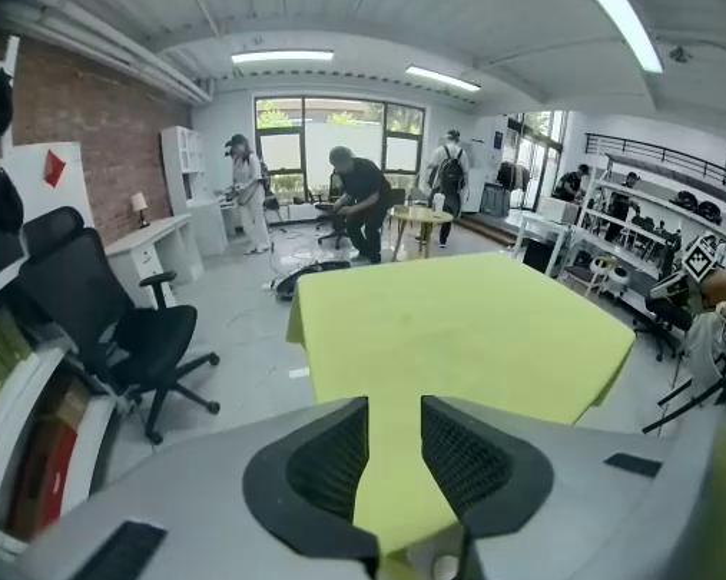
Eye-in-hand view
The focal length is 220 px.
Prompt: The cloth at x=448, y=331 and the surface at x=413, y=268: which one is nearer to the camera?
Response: cloth at x=448, y=331

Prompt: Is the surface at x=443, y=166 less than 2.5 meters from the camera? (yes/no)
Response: No.

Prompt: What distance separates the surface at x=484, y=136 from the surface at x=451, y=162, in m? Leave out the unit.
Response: 4.89

